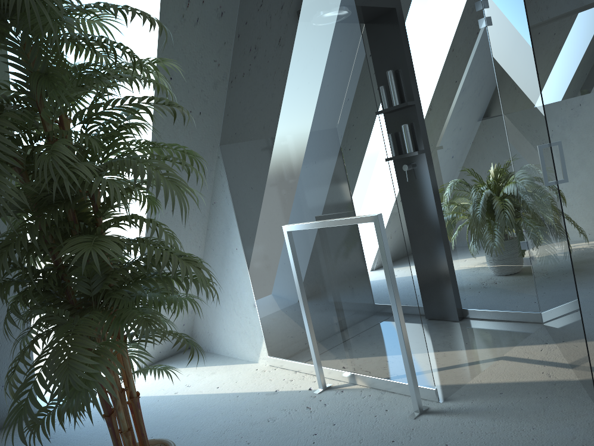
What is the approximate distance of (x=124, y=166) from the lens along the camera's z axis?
174 cm

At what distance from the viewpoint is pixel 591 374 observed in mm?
1951

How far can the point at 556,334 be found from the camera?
2.55 meters

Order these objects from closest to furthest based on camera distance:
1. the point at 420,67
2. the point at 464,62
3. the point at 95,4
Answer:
the point at 95,4, the point at 464,62, the point at 420,67

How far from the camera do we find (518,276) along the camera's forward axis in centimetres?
297

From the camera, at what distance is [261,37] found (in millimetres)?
2622

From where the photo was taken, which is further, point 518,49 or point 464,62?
point 464,62

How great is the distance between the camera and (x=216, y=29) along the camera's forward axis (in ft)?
8.84

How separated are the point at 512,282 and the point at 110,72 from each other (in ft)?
7.80

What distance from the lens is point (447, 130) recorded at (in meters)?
3.10

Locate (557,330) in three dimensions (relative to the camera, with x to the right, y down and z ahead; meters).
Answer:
(1.23, 0.50, 2.49)

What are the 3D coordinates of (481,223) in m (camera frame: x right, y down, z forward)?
(1.07, 0.00, 3.07)

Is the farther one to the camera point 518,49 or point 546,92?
point 546,92

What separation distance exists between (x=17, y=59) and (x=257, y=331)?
6.91ft

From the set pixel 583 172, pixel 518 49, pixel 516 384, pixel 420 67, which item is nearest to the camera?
pixel 518 49

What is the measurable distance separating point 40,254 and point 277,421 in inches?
55.2

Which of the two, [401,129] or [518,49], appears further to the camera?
[401,129]

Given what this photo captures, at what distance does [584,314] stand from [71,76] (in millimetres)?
2792

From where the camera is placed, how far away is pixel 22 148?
5.41 feet

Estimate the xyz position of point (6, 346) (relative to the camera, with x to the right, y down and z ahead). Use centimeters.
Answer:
(-159, 68, 288)

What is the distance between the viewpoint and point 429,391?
2.31 meters

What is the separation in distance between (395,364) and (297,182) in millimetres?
996

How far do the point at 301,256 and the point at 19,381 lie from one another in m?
1.41
